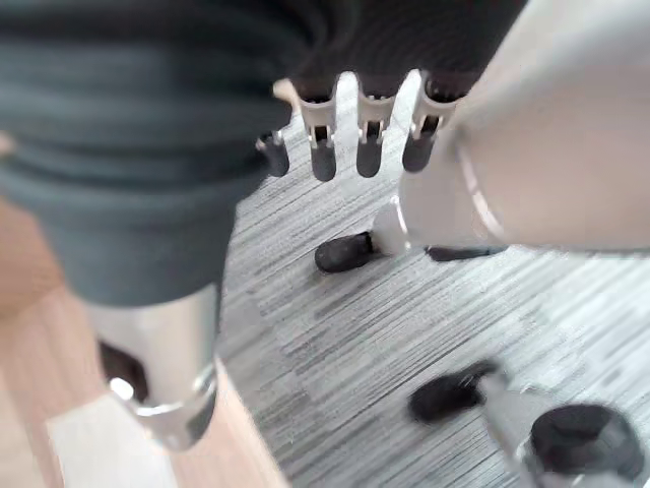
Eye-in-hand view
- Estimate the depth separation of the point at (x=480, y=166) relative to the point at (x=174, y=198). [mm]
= 117
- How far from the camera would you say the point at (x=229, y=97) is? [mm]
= 73
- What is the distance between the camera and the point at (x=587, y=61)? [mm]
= 130
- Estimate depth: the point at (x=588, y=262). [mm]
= 646
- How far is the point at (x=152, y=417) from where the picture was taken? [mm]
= 144
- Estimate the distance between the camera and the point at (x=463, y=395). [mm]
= 560
